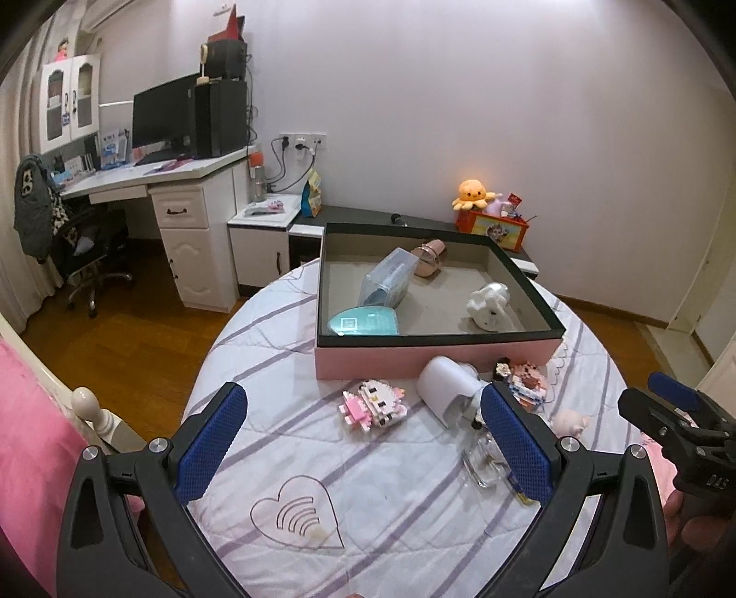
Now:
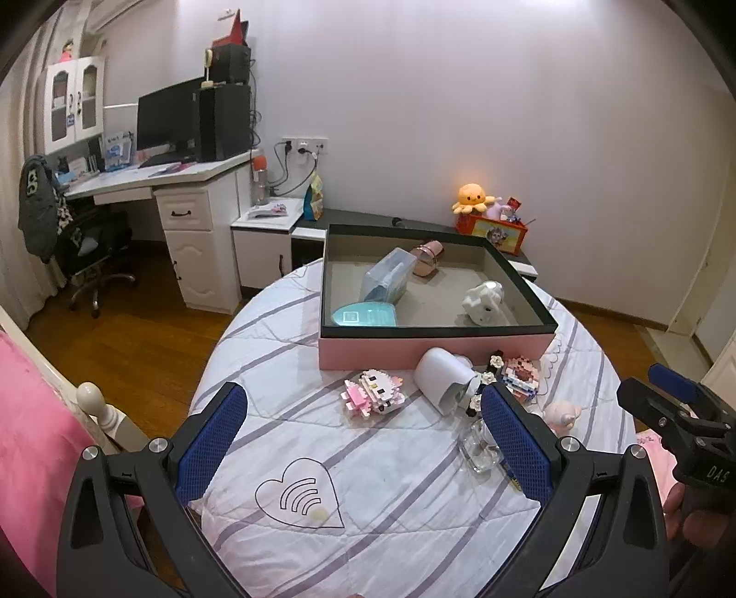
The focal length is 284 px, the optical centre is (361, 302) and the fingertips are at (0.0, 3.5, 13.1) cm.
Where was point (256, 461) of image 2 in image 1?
[251, 477]
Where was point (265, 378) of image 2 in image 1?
[259, 389]
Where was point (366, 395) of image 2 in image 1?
[366, 409]
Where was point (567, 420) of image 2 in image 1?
[575, 431]
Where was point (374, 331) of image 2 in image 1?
[373, 339]
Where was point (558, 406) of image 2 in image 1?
[566, 416]
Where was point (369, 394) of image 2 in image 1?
[369, 407]
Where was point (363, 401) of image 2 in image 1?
[363, 415]
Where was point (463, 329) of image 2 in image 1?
[468, 336]
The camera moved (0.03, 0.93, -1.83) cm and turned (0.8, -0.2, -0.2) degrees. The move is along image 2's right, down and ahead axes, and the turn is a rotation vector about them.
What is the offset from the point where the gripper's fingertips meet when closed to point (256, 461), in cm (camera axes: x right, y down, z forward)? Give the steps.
Match in image 1: (251, 477)
Lens distortion: too large to triangulate
Depth by eye ≈ 19.5 cm
Right of the camera ≈ -8.6 cm
Down from the camera ≈ 13.0 cm
From the fingertips = (right, down, depth) − fingertips = (-8.6, 13.0, 19.5) − (0.0, 3.5, 13.1) = (-8.6, 9.5, 6.4) cm
If I closed now, would that point be between the fingertips? no
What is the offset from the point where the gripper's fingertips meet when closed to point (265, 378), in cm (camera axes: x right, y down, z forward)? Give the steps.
Match in image 1: (259, 389)
Lens distortion: too large to triangulate
Depth by eye ≈ 26.3 cm
Right of the camera ≈ -9.5 cm
Down from the camera ≈ 7.5 cm
From the fingertips = (right, down, depth) − fingertips = (-9.5, 7.5, 26.3) − (0.0, 3.5, 13.1) = (-9.5, 4.0, 13.2) cm
If I closed now, would that point be between the fingertips? no
